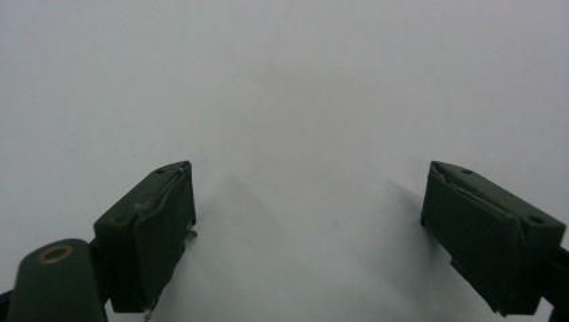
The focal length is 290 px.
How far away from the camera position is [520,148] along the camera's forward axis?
0.119 meters

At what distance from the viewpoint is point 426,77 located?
13.6 cm

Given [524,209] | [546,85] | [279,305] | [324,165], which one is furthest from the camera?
[546,85]

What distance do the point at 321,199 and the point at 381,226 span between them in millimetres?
23

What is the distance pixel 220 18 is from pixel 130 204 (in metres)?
0.124

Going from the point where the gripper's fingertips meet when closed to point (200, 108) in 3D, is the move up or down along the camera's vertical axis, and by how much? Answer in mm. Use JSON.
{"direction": "up", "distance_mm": 29}

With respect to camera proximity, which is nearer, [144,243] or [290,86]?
[144,243]

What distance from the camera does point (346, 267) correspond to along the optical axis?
0.314 feet

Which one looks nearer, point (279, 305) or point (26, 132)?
point (279, 305)

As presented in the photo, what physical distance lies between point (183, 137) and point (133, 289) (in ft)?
0.226

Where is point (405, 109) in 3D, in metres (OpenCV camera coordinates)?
(0.053, -0.022, 0.127)

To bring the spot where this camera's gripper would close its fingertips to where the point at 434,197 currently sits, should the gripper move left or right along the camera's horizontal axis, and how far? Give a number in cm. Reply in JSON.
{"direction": "right", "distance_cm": 3.4}

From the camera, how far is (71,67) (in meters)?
0.138

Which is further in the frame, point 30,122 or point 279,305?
point 30,122

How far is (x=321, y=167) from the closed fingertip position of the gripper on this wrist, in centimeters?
0.7

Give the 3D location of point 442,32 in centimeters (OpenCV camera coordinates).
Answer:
(8.2, -6.6, 15.0)

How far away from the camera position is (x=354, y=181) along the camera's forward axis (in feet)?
0.362

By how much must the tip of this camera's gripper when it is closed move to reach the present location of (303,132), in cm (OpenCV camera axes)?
(-0.1, -1.8, 0.8)

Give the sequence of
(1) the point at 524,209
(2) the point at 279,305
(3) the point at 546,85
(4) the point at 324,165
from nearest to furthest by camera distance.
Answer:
(1) the point at 524,209
(2) the point at 279,305
(4) the point at 324,165
(3) the point at 546,85

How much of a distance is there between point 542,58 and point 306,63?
0.385ft

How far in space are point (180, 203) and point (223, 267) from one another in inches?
1.17

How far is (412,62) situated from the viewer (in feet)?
0.459

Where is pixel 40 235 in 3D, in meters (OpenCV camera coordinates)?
(-0.084, 0.026, 0.100)

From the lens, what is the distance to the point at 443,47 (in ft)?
0.476

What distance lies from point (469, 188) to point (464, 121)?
0.066 m

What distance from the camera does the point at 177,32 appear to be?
149mm

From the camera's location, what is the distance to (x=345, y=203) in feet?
0.349
